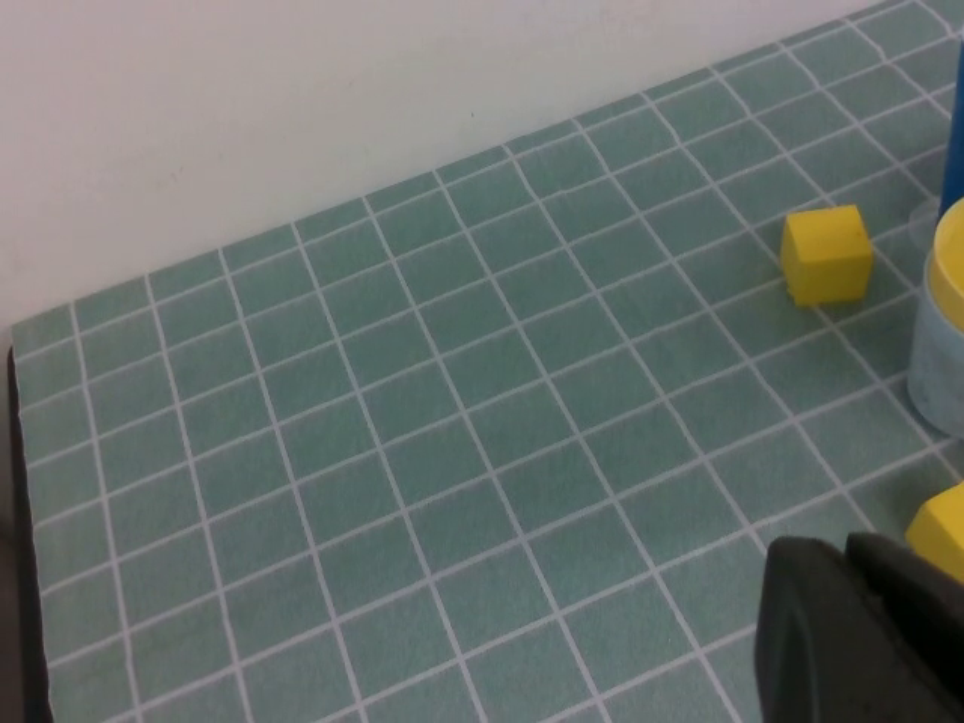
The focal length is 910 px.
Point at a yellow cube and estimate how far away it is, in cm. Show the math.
Pixel: (824, 252)
Edges: (820, 209), (832, 302)
Size in the image = √((832 − 820)² + (302 − 209)²) = 94 px
True size ≈ 4.9 cm
Depth = focal length × true size / size in the image = 910 × 4.9 / 94 = 47.4 cm
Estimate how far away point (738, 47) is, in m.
0.627
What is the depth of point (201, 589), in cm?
45.4
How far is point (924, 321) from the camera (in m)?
0.404
